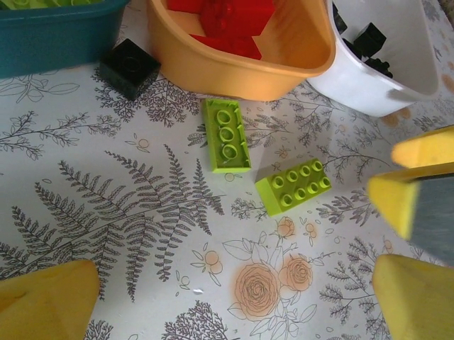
**Question:** If someone looks at a mirrored copy of this photo, which side, left or right, should they search for the black brick @ (128,67)?
**Answer:** right

**Question:** Were the photo printed and hung upside down on a wall, which of the black brick @ (128,67) or the two-by-four lime brick @ (292,185) would be seen nearer the floor?
**Answer:** the black brick

**Question:** Which side of the frame, left or right, is free of the black brick @ (128,67)?
**Answer:** right

